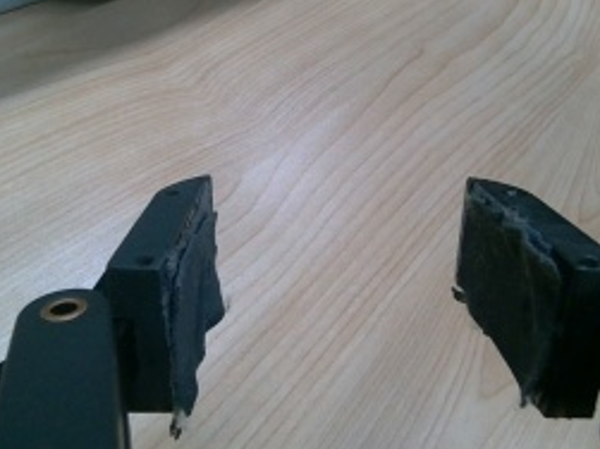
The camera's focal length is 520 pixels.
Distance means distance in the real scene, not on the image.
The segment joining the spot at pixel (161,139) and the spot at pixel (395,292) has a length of 11.5 centimeters.
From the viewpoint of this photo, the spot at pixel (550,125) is 31.3 centimeters away.
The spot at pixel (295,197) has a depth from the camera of 22.0 centimeters.
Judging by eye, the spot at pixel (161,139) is 20.9 centimeters from the camera.
